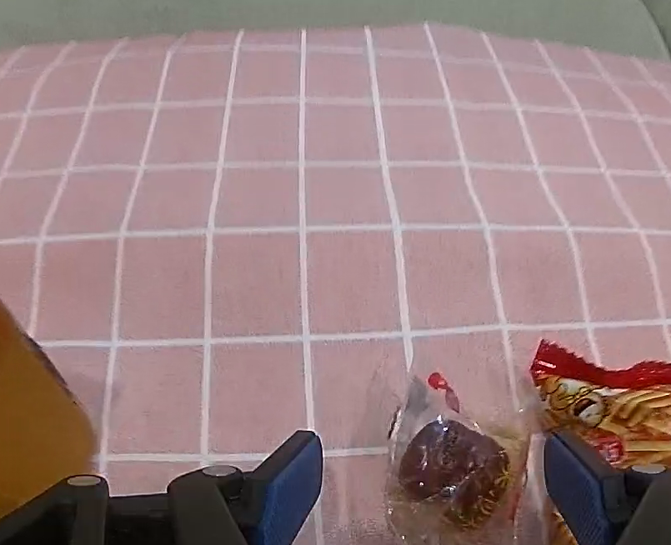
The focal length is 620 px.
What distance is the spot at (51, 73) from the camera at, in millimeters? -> around 331 millimeters
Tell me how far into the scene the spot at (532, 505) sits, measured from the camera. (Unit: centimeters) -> around 20.2 centimeters
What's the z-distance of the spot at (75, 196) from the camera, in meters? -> around 0.276 meters
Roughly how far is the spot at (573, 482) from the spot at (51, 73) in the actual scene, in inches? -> around 13.7 inches
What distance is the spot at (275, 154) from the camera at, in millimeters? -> around 294 millimeters
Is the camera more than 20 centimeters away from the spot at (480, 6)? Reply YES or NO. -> YES
